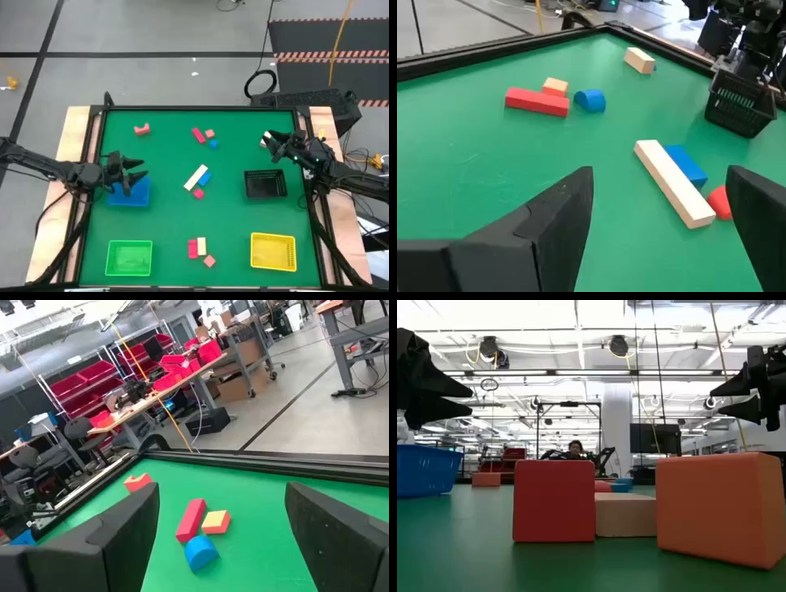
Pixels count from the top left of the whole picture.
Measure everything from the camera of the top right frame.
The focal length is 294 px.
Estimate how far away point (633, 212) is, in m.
0.28
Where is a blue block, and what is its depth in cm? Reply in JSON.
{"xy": [686, 165], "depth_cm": 33.9}
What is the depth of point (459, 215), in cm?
22.1
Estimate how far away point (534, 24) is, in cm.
343.8
